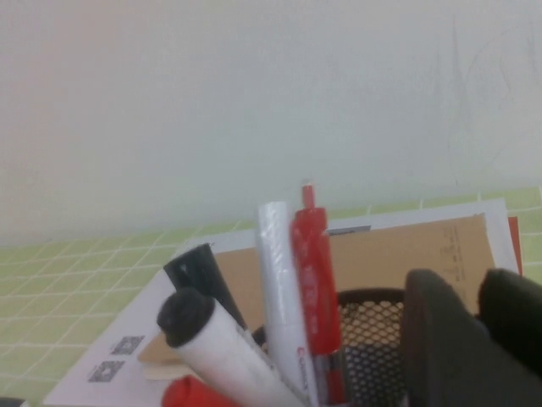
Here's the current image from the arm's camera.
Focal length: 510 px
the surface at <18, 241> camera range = 73.3 centimetres
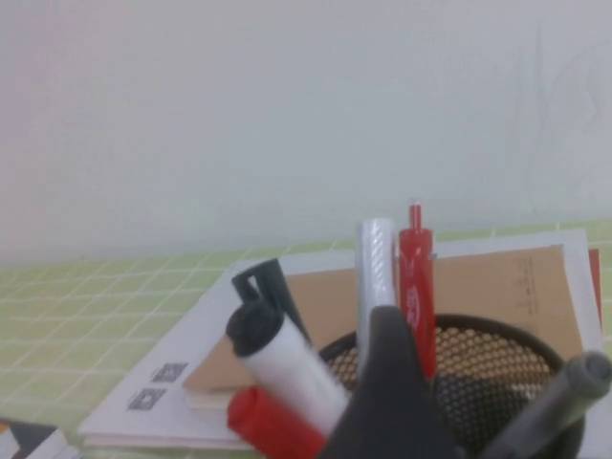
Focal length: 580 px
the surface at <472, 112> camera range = 47.5 centimetres
